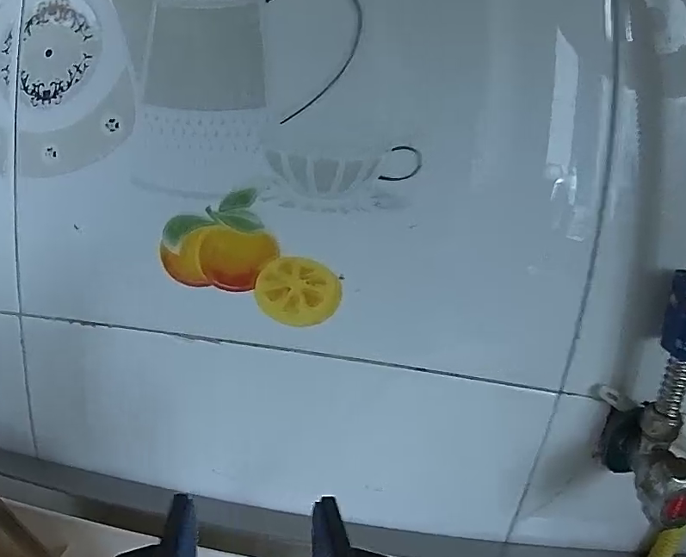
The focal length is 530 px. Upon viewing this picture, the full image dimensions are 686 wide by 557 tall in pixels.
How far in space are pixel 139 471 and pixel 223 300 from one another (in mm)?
134

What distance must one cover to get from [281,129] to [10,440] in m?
0.28

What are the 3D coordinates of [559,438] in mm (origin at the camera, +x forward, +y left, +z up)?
(288, -132, -88)

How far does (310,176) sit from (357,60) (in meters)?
0.07

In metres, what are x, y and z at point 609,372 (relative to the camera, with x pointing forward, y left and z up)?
(0.277, -0.157, -0.046)

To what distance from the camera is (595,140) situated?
0.25 meters

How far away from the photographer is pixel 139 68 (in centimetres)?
25.5

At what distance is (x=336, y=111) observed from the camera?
0.844 ft

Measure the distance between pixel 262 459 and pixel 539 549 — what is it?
7.67 inches

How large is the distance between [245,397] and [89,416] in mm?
108

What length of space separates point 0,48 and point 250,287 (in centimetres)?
21.5

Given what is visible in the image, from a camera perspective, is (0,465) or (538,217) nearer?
(538,217)

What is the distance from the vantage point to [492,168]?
259mm

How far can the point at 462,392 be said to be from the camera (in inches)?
11.24

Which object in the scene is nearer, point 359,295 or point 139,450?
point 359,295

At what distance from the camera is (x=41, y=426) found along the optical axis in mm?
307

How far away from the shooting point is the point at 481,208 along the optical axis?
0.26 meters

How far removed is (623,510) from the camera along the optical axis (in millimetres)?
296

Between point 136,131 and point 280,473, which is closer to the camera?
point 136,131

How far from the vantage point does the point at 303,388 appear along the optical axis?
291mm

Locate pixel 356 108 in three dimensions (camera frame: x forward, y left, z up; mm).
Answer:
(256, -9, 85)
